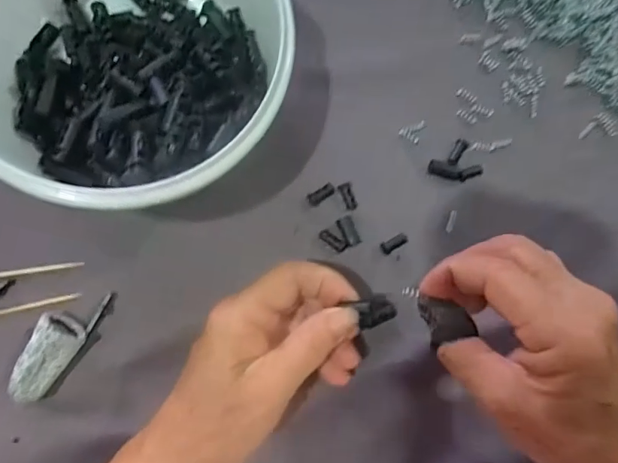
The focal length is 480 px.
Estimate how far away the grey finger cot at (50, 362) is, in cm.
25.7
